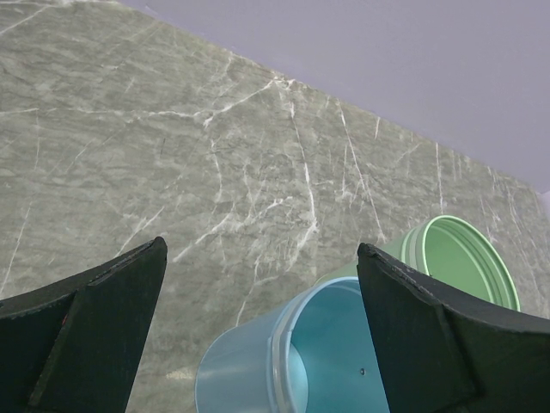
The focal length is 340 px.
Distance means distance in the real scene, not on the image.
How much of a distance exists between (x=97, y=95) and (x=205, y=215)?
0.175m

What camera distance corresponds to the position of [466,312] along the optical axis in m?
0.073

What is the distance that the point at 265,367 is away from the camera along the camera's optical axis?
172 millimetres

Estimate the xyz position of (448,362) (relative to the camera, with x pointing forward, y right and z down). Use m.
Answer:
(0.071, 0.037, 0.033)

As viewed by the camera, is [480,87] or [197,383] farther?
[480,87]

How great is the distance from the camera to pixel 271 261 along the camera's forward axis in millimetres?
363

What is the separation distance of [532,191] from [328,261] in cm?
66.5

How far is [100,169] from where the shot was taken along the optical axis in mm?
322

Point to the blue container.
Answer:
[293, 360]

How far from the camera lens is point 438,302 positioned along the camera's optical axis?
82mm

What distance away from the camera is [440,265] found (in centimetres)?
32.2

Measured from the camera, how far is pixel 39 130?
31.2 cm

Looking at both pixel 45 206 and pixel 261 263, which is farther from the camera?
pixel 261 263

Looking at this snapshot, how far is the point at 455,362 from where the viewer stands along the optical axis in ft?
0.226

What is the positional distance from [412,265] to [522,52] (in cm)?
47.5

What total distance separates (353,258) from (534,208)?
57.8cm

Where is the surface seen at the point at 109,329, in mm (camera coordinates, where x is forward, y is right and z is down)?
(101, -50, 37)

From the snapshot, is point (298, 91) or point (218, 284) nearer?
point (218, 284)
